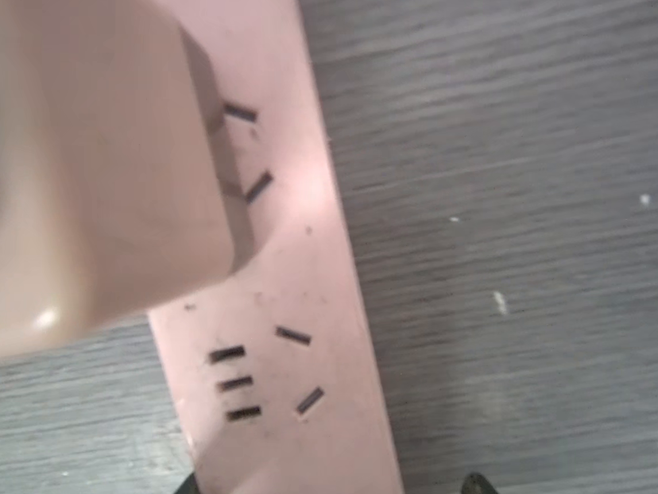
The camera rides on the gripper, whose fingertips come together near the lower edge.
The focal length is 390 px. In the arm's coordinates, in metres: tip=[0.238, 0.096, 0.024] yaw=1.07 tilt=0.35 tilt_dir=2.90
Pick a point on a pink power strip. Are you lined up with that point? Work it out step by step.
Pink power strip: at (287, 281)
Where the gripper would land: (355, 491)
Error right in the image ≈ -0.014 m
Error up in the image ≈ 0.050 m
Image right, in the arm's axes = (cos(yaw), sin(yaw)) = (cos(1.07), sin(1.07)) = (0.480, 0.877)
Image up, in the arm's axes = (-sin(yaw), cos(yaw)) = (-0.877, 0.480)
Move = error right × image right + error up × image up = -0.014 × (0.480, 0.877) + 0.050 × (-0.877, 0.480) = (-0.051, 0.012) m
New position = tip + move = (0.238, 0.096) + (-0.051, 0.012) = (0.187, 0.108) m
Distance to move = √((-0.051)² + 0.012²) = 0.052 m
Lined up (within 0.02 m)? 0.052 ≥ 0.02, so no
